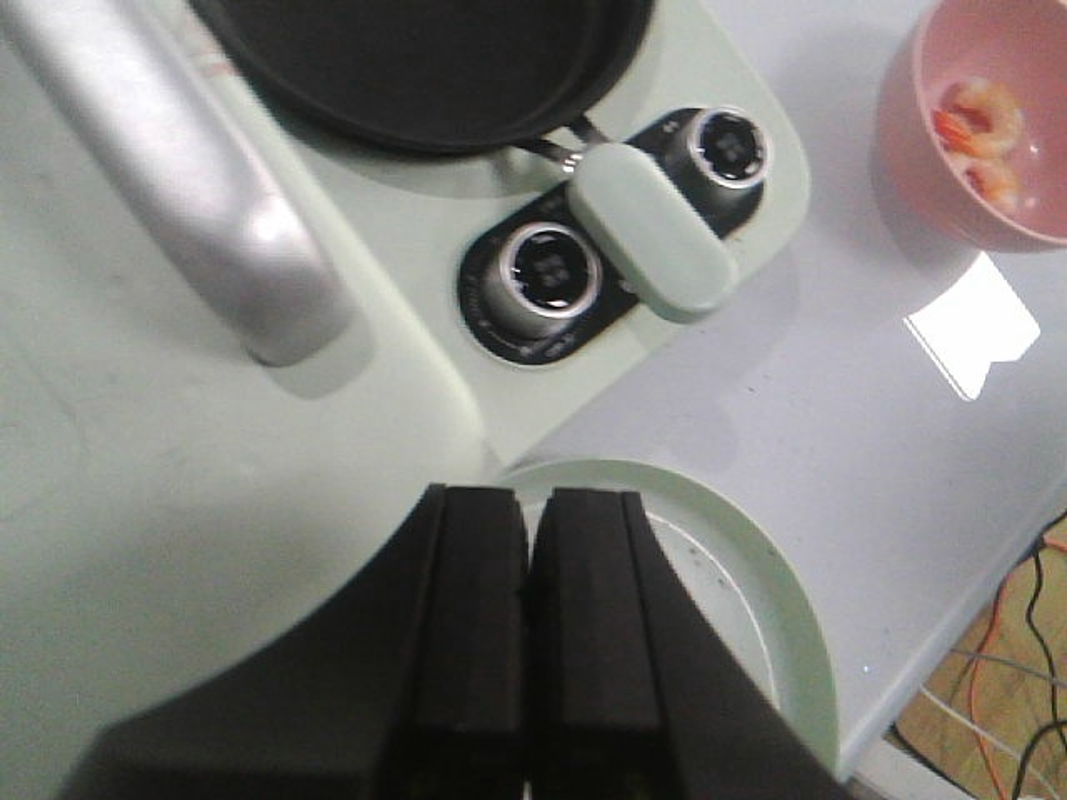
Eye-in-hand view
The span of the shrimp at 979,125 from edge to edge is 4 cm.
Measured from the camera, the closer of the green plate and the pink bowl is the green plate.
